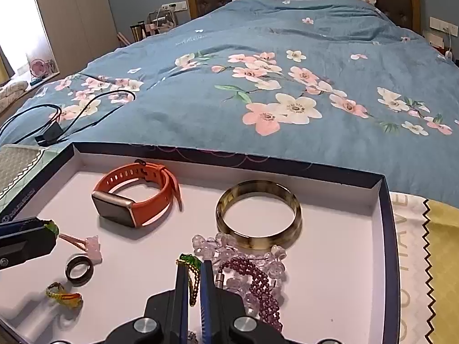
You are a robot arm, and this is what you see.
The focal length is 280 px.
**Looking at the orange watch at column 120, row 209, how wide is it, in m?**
approx. 0.068 m

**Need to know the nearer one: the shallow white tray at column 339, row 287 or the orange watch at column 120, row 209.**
the shallow white tray

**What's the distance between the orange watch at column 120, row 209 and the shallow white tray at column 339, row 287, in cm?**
approx. 15.7 cm

